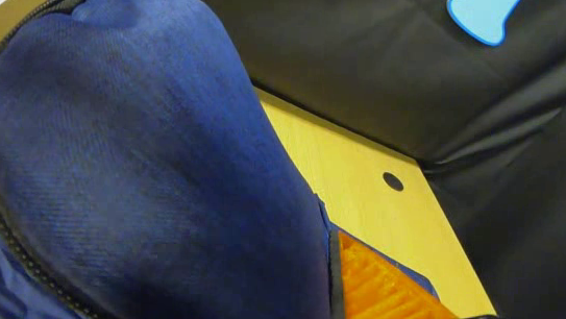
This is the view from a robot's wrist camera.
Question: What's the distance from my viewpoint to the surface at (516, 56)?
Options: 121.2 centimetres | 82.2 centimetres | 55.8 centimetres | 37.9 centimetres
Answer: 55.8 centimetres

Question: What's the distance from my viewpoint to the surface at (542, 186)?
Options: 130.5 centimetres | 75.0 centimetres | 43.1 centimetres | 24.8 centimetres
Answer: 75.0 centimetres

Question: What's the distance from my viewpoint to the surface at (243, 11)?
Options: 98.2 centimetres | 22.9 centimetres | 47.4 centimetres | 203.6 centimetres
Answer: 47.4 centimetres

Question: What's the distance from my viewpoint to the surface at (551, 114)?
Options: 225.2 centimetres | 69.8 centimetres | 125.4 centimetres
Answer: 69.8 centimetres

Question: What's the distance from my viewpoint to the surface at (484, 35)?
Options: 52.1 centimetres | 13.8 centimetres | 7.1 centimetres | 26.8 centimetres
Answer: 52.1 centimetres

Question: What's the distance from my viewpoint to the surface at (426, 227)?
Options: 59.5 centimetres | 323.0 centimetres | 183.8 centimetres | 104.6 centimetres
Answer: 59.5 centimetres

